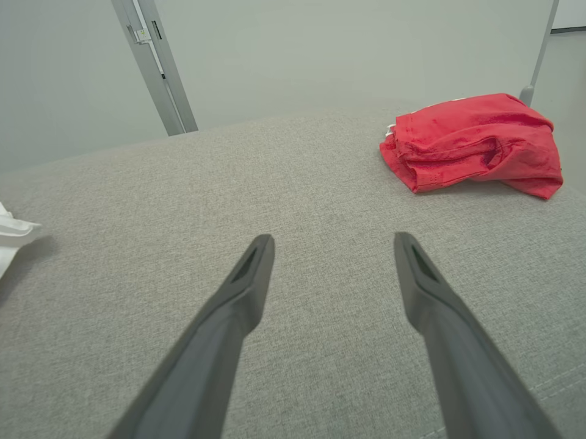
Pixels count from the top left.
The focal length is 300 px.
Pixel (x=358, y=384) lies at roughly 17 cm from the camera.
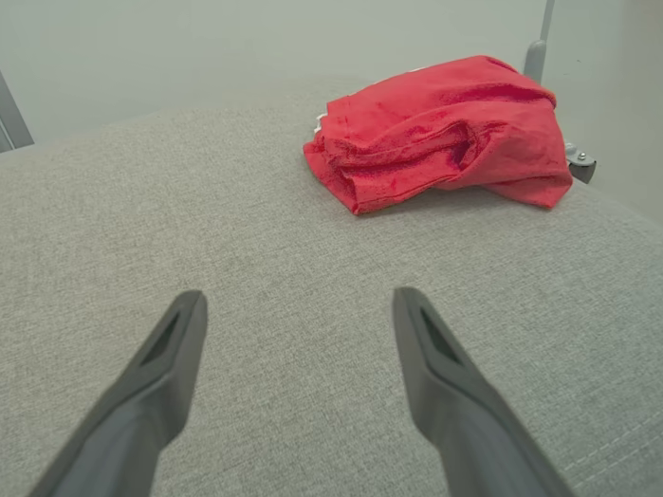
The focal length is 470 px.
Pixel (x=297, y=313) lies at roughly 23 cm from the camera.
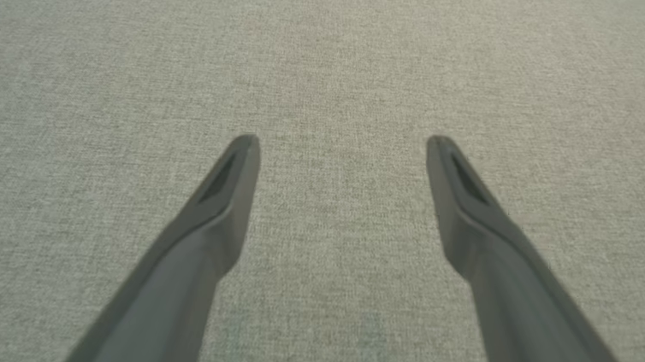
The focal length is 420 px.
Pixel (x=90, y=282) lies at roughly 15 cm from the camera.
